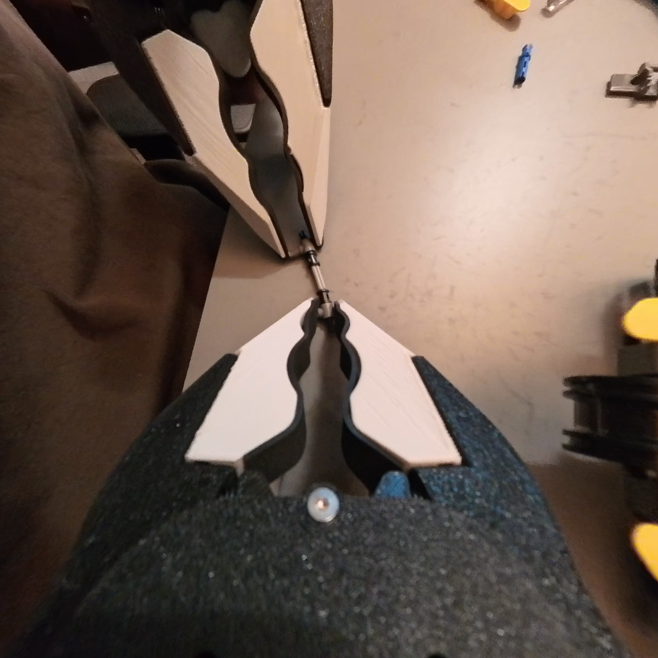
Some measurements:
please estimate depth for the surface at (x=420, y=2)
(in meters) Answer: 0.196 meters
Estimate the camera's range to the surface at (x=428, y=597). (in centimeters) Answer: 4.1 centimeters
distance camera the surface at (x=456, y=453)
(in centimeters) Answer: 6.5 centimeters
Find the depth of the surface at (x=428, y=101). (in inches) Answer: 7.0 inches
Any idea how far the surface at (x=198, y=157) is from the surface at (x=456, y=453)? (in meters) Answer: 0.157 meters
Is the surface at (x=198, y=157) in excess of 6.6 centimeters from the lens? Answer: Yep
